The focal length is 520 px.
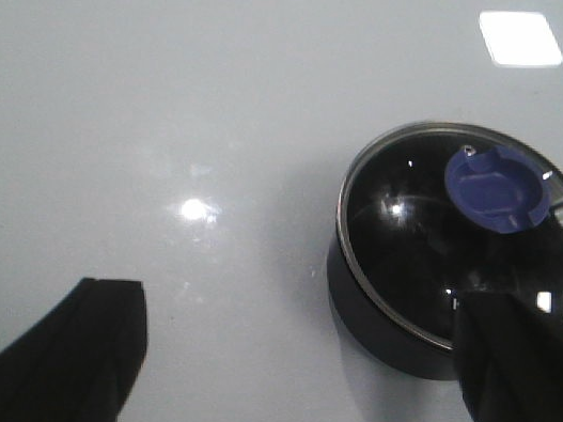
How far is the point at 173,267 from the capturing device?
411 millimetres

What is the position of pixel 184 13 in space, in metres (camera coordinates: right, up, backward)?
(-0.102, 0.207, -0.552)

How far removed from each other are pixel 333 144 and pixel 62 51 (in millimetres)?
275

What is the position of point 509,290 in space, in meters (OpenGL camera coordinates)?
(0.138, -0.048, -0.314)

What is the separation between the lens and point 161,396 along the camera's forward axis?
1.198 feet

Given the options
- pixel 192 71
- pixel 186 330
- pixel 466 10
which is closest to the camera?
pixel 186 330

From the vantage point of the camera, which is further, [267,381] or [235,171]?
[235,171]

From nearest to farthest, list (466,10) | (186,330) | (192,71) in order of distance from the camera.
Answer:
(186,330) → (192,71) → (466,10)

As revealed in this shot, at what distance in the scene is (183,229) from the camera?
1.404ft

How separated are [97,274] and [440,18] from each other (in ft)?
1.464

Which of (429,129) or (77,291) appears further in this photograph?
(429,129)

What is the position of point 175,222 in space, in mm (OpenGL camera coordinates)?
(-86, -9, -430)

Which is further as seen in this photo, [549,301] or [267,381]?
[267,381]

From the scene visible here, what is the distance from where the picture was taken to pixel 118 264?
0.409 metres

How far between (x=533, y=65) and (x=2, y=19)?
545 millimetres

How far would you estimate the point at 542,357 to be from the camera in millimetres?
87

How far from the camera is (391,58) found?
0.541 m

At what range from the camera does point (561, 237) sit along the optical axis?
0.339m

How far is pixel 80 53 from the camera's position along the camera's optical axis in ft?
1.683

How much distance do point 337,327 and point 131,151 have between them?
23.1cm

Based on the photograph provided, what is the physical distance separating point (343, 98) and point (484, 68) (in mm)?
161

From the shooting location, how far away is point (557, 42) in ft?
1.873

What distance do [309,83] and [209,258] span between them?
0.208m
